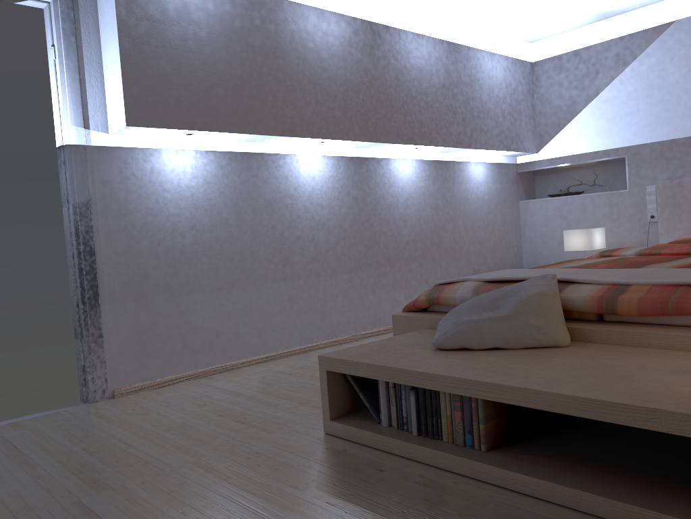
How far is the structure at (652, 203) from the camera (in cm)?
483.0
